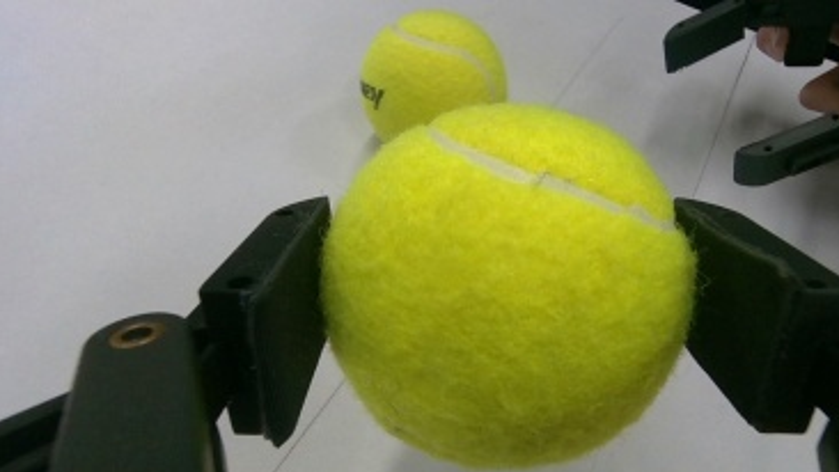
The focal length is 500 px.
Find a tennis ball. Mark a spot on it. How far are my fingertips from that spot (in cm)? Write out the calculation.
Where the fingertips would meet: pixel (511, 283), depth ≈ 11.2 cm
Tennis ball: pixel (510, 285), depth ≈ 7.6 cm
Forward = object depth − fingertip depth = 7.6 − 11.2 = -3.6 cm
Right of the fingertips ≈ -0.3 cm
Down from the fingertips ≈ 0.0 cm
Distance = √(forward² + right² + down²) = √((-3.6)² + (-0.3)² + 0.0²) = 3.6 cm
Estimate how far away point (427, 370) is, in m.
0.081
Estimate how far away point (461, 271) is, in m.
0.077
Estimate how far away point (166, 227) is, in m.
0.202
